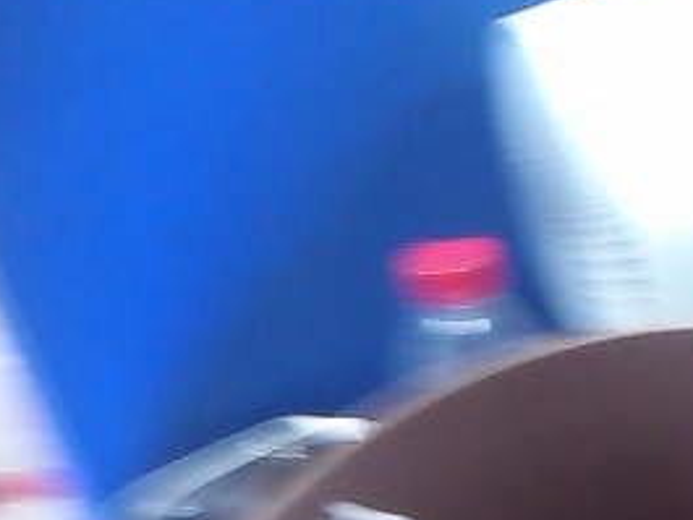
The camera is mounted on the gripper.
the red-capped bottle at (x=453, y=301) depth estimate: 0.547 meters
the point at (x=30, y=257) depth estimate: 0.714 meters
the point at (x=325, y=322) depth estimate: 0.770 meters
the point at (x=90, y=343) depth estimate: 0.746 meters
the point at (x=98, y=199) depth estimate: 0.705 meters
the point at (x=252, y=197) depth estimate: 0.721 meters
